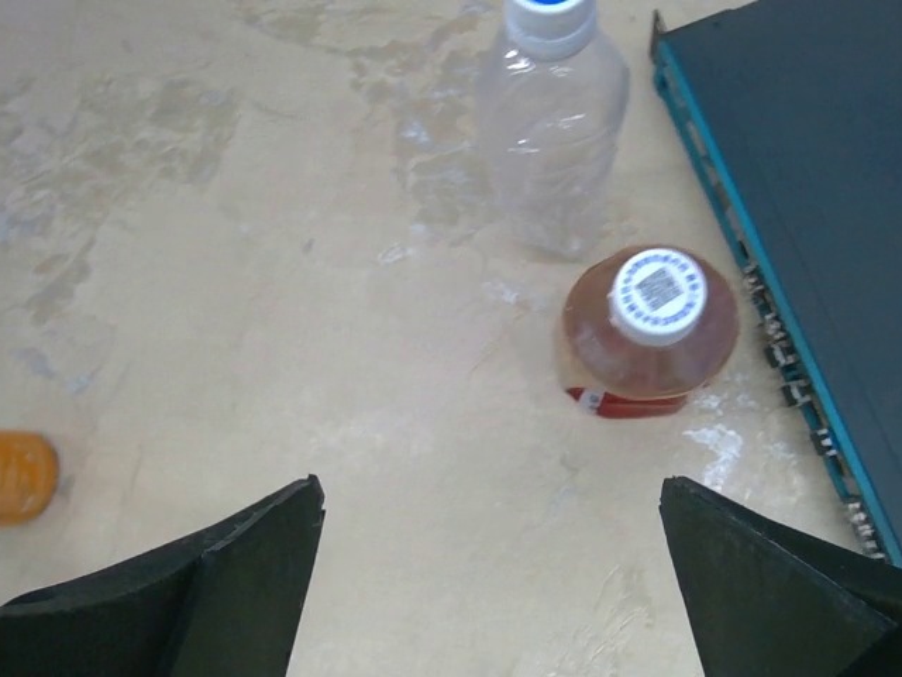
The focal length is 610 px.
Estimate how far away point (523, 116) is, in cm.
24.0
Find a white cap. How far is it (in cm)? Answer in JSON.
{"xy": [658, 289], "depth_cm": 19.6}
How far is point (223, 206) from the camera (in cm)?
43.7
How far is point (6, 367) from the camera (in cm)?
43.9
